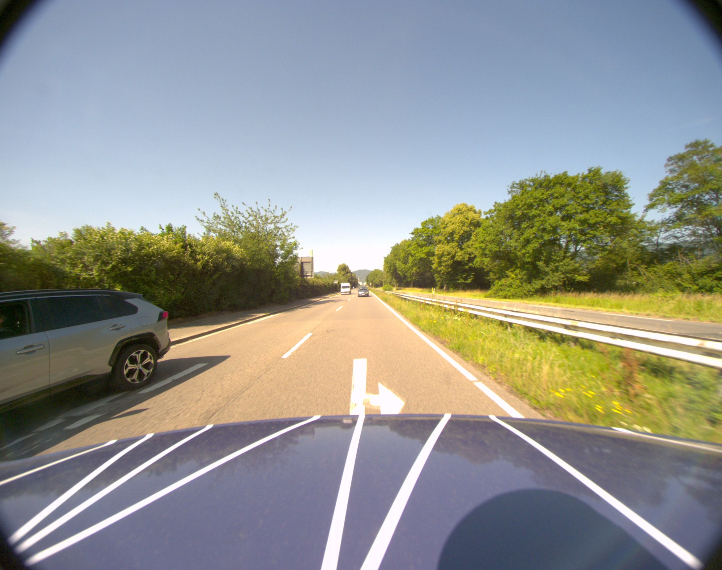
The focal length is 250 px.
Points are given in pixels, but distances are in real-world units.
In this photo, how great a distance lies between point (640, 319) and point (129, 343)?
75.8ft

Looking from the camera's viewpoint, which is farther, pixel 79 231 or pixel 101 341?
pixel 79 231

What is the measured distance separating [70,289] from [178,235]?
633 cm

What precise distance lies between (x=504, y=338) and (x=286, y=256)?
22813 millimetres

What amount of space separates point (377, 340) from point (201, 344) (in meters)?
6.11

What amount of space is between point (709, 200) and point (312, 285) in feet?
135

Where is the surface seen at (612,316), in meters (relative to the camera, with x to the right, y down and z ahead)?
(16.39, 1.90, 16.59)

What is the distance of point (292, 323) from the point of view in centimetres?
1255

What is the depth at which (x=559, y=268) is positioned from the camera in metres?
22.6

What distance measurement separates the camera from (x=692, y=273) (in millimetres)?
21028

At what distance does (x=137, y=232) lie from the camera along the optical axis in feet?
41.4

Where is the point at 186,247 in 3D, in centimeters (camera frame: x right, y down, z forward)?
(-951, -216, 1367)

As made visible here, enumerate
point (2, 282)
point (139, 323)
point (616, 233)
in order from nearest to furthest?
1. point (139, 323)
2. point (2, 282)
3. point (616, 233)

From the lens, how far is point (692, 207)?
2008 cm

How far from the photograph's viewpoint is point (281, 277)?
24.1 metres

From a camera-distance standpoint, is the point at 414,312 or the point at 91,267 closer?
the point at 91,267

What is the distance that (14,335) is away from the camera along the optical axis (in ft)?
10.2

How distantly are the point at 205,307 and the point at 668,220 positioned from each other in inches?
1399

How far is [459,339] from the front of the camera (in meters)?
8.44

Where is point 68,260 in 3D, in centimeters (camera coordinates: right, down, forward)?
(-978, -89, 844)

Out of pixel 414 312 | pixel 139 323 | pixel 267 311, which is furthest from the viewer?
pixel 267 311

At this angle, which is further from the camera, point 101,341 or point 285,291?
point 285,291

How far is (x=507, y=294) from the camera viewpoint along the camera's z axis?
28410 mm
